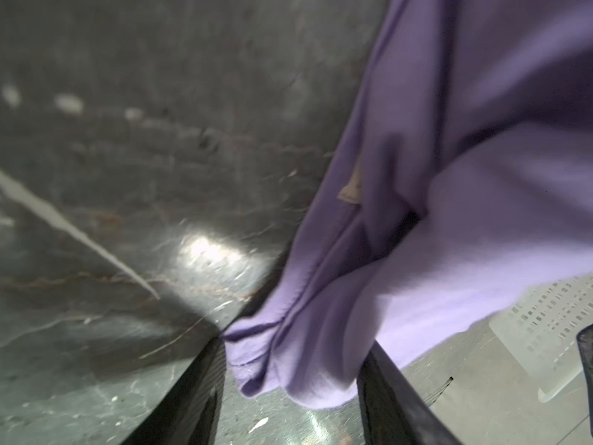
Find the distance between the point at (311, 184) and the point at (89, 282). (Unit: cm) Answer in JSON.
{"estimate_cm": 6.4}
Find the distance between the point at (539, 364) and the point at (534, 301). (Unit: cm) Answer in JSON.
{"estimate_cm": 8.4}
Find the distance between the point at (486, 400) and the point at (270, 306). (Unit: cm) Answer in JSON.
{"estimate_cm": 76.8}
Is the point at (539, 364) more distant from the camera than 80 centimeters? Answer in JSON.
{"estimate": false}
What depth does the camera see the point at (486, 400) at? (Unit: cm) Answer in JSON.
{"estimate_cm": 60.8}
